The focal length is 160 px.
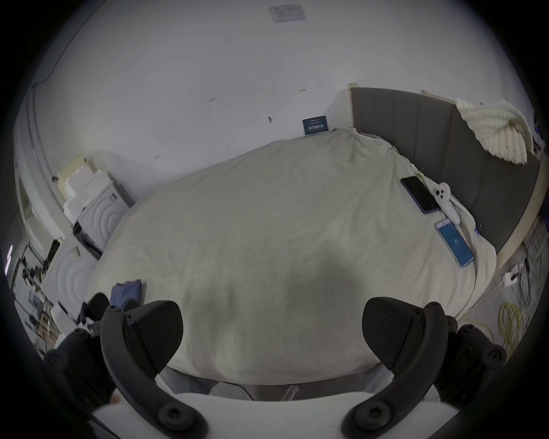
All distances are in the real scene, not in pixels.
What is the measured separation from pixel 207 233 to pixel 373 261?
1.678 ft

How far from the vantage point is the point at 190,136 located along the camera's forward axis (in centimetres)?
101.8

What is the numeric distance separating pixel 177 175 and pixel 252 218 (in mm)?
1097

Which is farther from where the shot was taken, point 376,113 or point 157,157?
point 157,157

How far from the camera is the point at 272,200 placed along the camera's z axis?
1.863 ft

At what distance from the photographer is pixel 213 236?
521mm

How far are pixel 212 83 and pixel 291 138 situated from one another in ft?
2.289

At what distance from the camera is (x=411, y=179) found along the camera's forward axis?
1.389ft

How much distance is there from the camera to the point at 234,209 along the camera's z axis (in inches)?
23.53

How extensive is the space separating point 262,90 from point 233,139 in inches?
16.34

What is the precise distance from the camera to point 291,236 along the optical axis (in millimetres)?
437

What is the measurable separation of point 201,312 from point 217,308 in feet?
0.161

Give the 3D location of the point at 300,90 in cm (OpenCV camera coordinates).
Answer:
(17.6, -87.2, 86.2)

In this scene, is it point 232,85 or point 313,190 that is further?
point 232,85

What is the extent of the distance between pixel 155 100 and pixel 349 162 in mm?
1375

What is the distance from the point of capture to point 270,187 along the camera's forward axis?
63.2 centimetres

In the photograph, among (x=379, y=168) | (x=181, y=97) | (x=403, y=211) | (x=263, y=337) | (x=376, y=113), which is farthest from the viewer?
(x=181, y=97)

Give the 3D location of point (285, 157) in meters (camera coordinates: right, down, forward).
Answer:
(0.058, -0.332, 0.815)

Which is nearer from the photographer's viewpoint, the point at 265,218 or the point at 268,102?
the point at 265,218

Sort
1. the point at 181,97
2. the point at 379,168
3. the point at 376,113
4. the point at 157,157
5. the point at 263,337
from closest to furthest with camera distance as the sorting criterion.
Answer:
the point at 263,337
the point at 379,168
the point at 376,113
the point at 181,97
the point at 157,157

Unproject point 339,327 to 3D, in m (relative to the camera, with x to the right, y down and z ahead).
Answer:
(0.124, 0.205, 0.250)

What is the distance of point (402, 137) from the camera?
0.493 metres

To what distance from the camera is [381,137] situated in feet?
2.137
